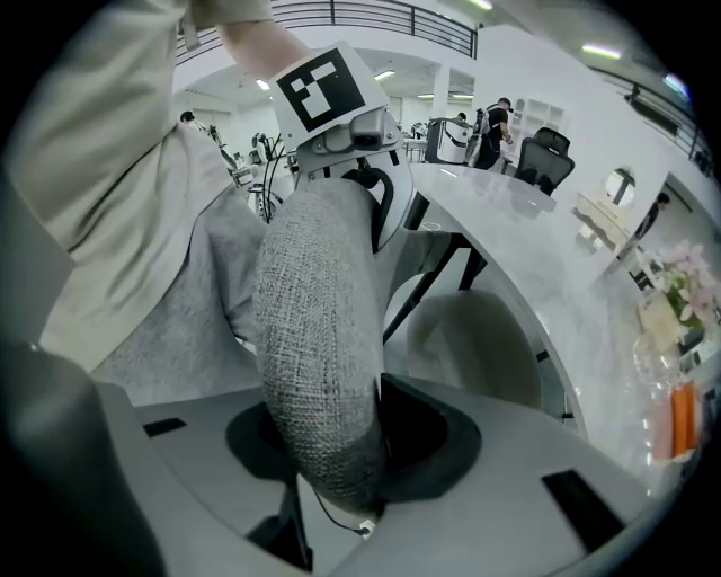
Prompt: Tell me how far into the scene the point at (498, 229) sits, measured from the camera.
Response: 19.6 cm.

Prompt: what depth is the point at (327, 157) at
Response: 14.0 cm.

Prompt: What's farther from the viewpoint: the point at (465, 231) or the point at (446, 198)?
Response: The point at (446, 198).

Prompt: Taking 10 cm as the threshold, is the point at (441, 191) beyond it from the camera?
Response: Yes.

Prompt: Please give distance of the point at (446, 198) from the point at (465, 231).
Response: 9.8 cm.

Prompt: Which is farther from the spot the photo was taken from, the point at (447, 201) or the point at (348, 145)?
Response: The point at (447, 201).

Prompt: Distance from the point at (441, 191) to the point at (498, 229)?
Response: 12.9 cm.

